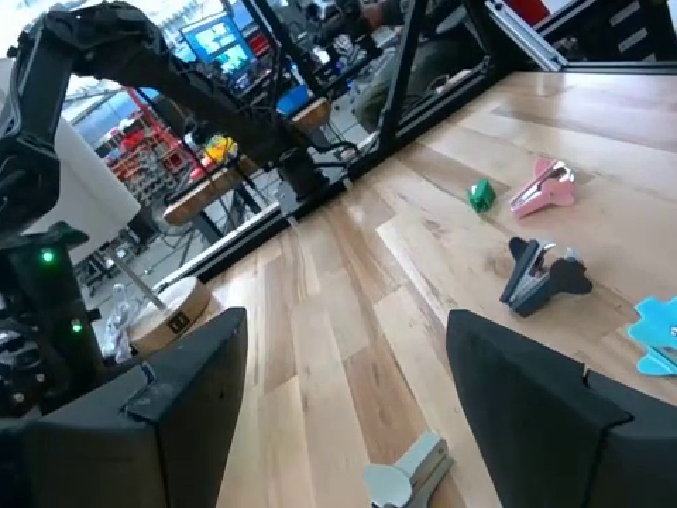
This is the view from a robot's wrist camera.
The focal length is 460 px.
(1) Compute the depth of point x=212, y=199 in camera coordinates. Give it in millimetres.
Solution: approx. 1795 mm
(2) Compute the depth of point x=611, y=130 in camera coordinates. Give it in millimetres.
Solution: approx. 448 mm
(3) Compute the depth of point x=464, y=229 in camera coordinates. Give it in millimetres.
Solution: approx. 455 mm
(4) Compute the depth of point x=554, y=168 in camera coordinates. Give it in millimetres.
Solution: approx. 395 mm
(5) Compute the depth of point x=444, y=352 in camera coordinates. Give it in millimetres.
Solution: approx. 339 mm
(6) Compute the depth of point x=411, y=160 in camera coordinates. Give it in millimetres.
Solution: approx. 689 mm
